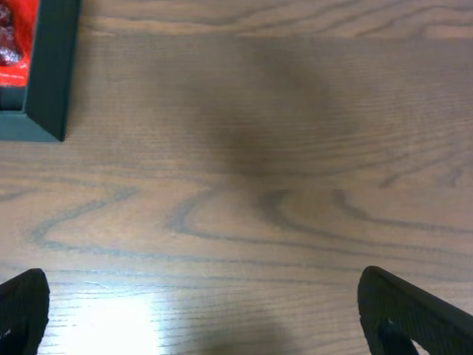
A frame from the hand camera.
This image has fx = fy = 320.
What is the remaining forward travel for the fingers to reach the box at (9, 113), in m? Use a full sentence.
The axial distance from the jaws to the box at (9, 113) is 0.17 m.
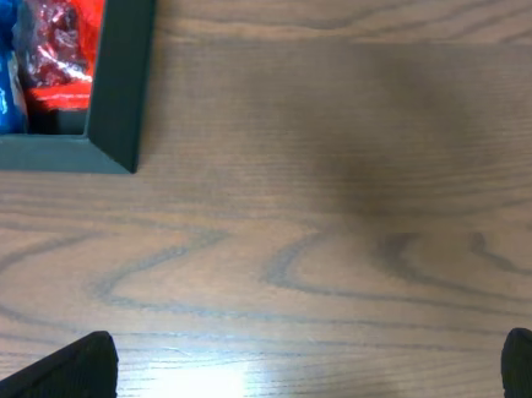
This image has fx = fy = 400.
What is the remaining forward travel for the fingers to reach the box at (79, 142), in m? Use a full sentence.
The axial distance from the jaws to the box at (79, 142) is 0.18 m.
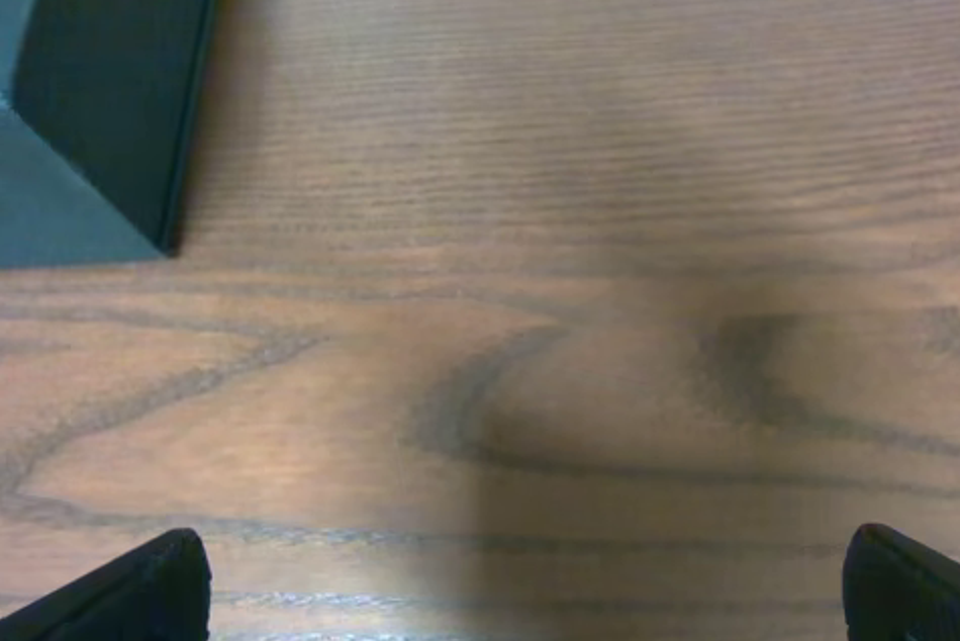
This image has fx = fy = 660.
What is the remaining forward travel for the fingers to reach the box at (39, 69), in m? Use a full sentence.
The axial distance from the jaws to the box at (39, 69) is 0.11 m.
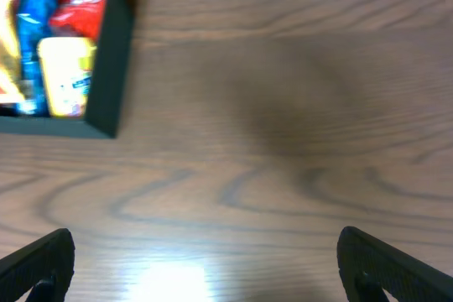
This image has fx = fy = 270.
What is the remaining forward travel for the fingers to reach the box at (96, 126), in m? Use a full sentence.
The axial distance from the jaws to the box at (96, 126) is 0.22 m.
